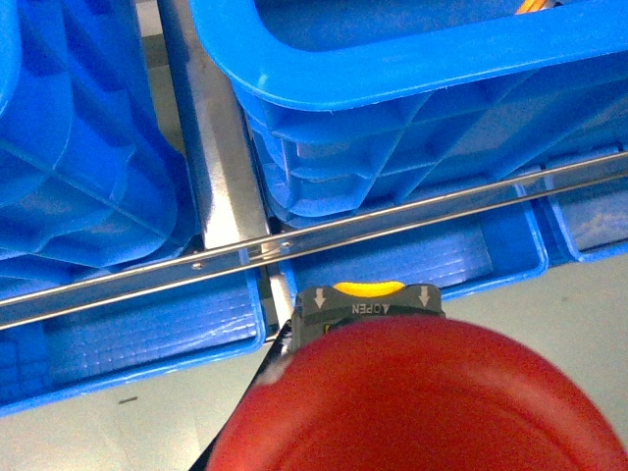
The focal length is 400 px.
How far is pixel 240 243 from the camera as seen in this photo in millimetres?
229

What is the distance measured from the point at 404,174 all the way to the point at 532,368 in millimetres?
149

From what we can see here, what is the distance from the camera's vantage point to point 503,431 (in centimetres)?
6.5

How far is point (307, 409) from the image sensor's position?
6.0cm

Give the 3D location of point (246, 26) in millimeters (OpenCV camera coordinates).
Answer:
(-19, -56, 99)

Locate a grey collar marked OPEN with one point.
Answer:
(372, 305)

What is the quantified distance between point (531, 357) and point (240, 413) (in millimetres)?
49

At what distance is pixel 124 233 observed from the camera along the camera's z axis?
7.47 inches

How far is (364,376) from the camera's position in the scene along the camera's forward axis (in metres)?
0.064

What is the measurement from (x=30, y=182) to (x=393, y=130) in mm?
112

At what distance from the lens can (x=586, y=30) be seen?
0.102m

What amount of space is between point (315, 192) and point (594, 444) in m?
0.165

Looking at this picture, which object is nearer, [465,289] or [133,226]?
[133,226]

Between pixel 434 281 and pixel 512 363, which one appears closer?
pixel 512 363

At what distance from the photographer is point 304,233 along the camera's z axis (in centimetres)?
22.9

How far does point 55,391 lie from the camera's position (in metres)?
0.568

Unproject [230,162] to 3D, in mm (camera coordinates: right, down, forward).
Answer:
(-56, -51, 239)
